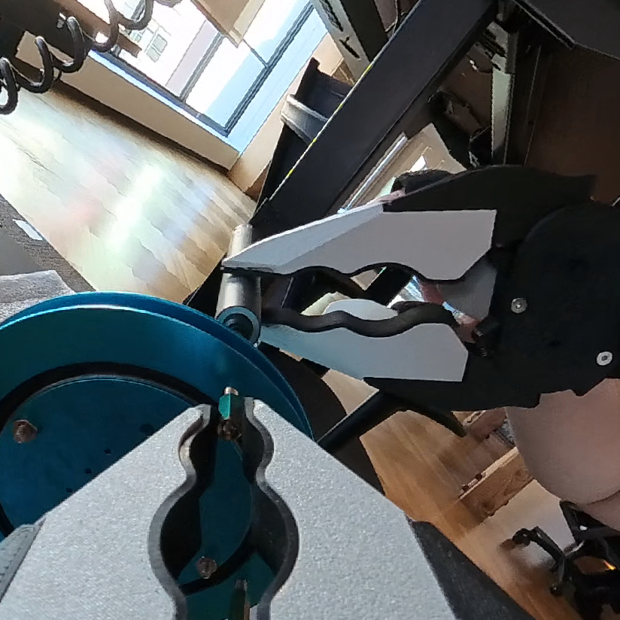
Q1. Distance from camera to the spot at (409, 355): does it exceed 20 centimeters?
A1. yep

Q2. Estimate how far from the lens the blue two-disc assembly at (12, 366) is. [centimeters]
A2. 15.4 centimeters

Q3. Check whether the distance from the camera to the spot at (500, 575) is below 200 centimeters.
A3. nope

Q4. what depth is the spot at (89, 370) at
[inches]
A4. 6.3 inches

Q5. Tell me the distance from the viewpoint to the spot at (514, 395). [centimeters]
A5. 26.3 centimeters

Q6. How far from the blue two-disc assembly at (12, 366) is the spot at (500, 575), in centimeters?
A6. 330.0 centimeters

